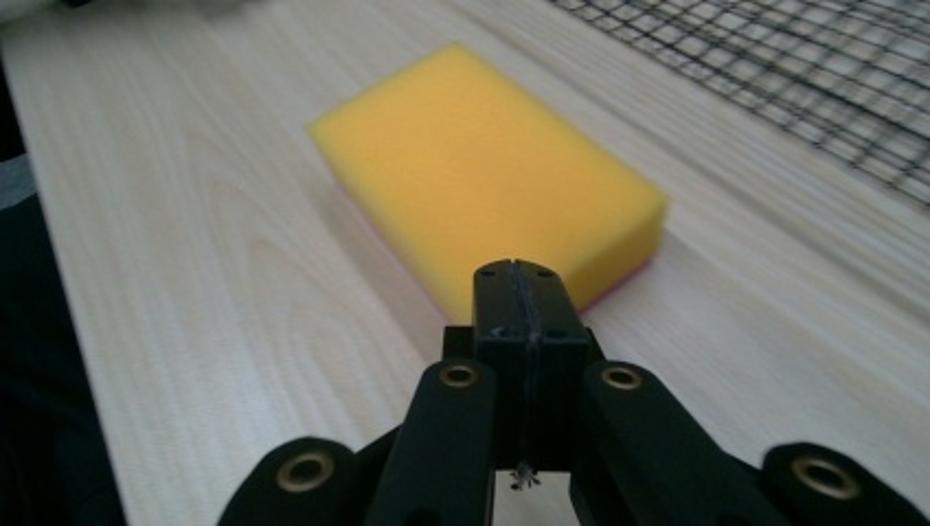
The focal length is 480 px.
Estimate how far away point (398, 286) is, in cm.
16.6
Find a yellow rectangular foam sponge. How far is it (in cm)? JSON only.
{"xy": [483, 185], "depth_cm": 14.8}
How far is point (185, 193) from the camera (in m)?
0.21
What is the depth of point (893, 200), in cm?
15.6
